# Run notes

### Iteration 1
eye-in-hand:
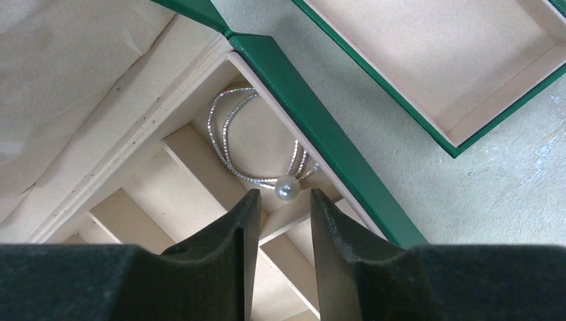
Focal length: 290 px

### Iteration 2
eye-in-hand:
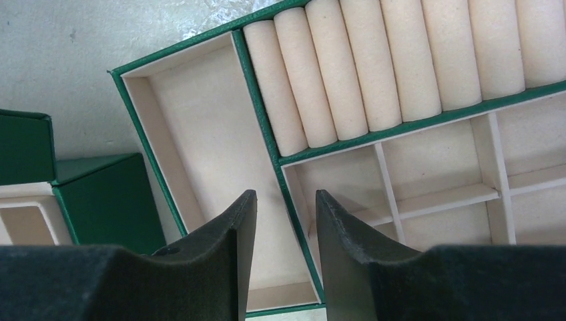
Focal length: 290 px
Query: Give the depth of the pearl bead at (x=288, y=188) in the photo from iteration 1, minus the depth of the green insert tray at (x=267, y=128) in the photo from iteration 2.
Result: 1.4 in.
